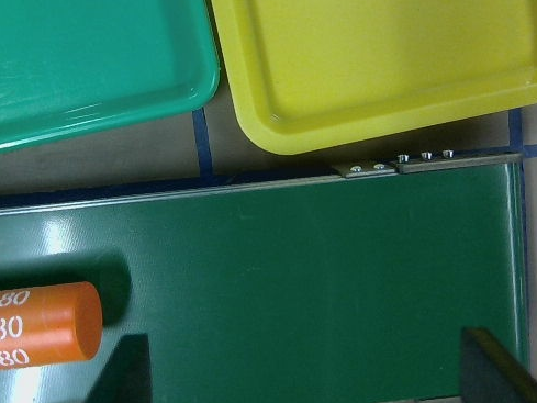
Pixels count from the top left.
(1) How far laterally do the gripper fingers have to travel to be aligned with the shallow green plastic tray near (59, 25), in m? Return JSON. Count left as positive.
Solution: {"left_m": 0.161}
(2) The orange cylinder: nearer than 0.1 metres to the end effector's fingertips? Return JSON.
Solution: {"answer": false}
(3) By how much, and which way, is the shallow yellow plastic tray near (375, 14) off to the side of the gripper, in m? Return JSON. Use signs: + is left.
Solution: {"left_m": -0.069}
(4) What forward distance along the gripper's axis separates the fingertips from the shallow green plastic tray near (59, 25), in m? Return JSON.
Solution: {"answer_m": 0.226}
